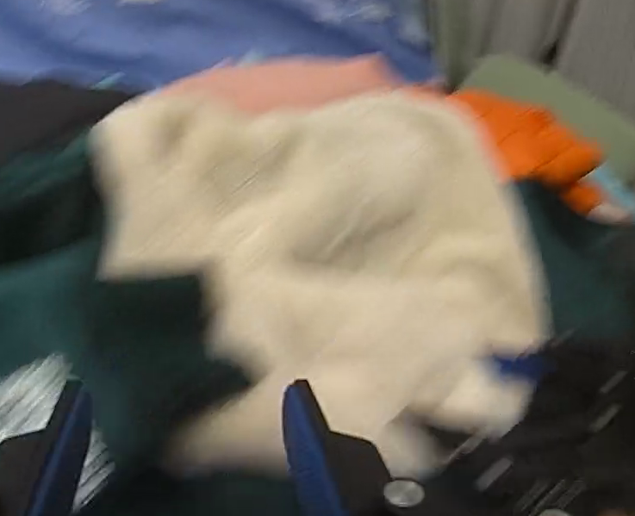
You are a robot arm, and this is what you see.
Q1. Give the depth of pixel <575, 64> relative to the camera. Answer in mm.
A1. Around 1274mm

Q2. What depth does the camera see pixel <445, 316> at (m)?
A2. Around 0.285m

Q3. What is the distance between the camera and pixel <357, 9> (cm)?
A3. Around 118.4cm

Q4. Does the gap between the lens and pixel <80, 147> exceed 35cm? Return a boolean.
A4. False

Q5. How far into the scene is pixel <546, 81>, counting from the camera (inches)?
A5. Around 49.1in

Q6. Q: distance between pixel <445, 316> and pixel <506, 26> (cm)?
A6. Around 146.7cm

